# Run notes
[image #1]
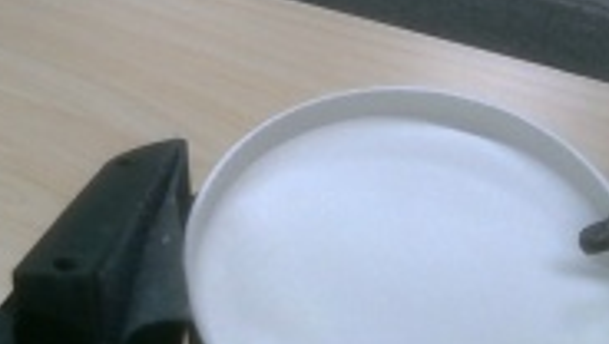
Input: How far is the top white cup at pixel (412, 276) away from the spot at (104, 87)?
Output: approximately 0.263 m
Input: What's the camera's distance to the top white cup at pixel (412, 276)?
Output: approximately 0.086 m
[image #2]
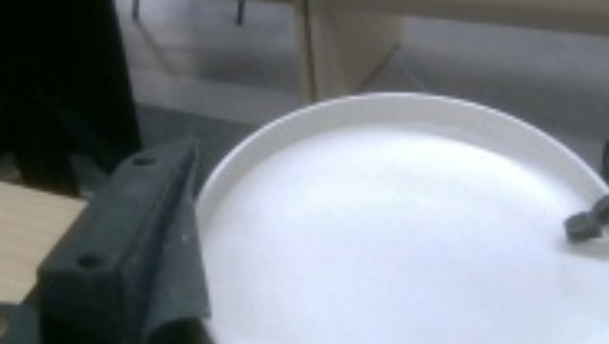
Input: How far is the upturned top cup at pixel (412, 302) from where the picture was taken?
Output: approximately 0.084 m
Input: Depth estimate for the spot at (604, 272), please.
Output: approximately 0.086 m
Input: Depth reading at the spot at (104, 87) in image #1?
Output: approximately 0.324 m
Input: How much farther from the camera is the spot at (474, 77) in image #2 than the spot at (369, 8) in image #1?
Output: 0.568 m
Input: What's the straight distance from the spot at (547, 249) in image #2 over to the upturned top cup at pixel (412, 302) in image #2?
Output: approximately 0.019 m
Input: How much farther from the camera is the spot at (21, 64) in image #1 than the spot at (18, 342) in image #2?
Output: 0.268 m
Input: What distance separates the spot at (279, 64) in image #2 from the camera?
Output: approximately 2.197 m
